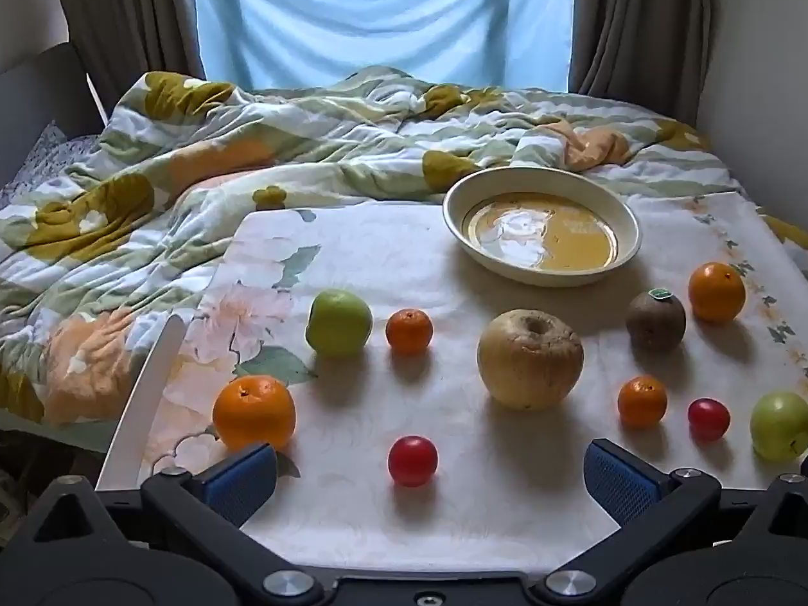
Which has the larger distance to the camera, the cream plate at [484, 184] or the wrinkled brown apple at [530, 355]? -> Looks like the cream plate.
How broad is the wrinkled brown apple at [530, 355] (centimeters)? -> Probably around 6.9 cm.
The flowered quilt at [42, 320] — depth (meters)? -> Approximately 0.651 m.
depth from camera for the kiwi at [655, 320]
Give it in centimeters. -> It's 34.2 cm away.
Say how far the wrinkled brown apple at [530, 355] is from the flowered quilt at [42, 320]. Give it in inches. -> 33.0 in or so.
